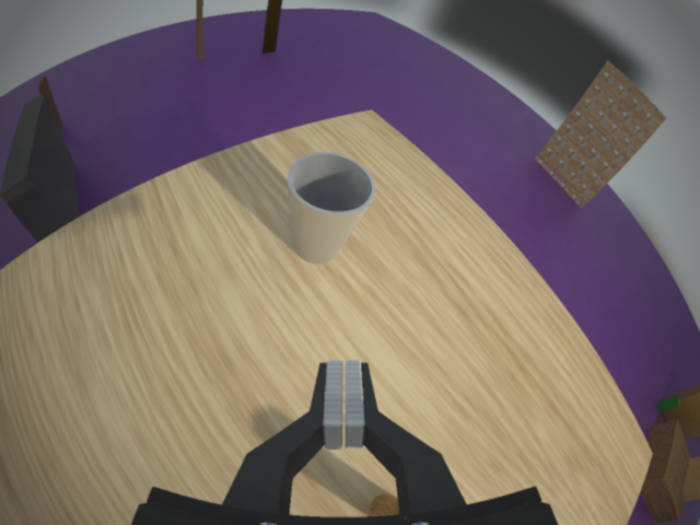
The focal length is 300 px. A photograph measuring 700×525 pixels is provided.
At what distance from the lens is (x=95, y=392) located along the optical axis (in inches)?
7.10

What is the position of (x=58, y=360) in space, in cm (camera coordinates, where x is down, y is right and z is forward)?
(9.5, -28.1, 17.8)

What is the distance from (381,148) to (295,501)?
1.479ft

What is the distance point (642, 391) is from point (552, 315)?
2323mm

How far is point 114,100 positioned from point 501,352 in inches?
104.95

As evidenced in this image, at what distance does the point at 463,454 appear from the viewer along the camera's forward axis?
23.2 cm

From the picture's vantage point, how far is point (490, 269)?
0.36 meters

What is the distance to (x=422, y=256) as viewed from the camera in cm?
34.0

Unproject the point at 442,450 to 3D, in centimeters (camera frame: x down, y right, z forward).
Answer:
(17.5, 8.6, 23.2)

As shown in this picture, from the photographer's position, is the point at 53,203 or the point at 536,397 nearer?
the point at 536,397

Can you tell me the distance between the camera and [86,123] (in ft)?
4.44

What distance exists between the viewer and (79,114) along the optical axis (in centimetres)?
138.3

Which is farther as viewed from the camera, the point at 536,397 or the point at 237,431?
the point at 536,397

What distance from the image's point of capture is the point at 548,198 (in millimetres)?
2051

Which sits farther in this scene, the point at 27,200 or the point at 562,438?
the point at 27,200

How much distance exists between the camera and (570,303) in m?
1.51

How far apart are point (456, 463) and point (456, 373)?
9.2cm
